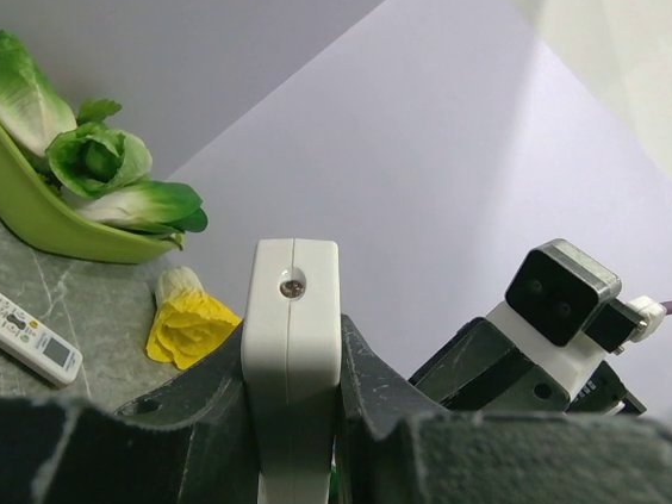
The picture puts the spot at pixel [605, 331] at a depth of 227 mm.
Seen from the camera, the spot at pixel [185, 399] lies at a depth of 82 mm.
In this image, the depth of the spot at pixel [179, 5] is roughly 710 mm.
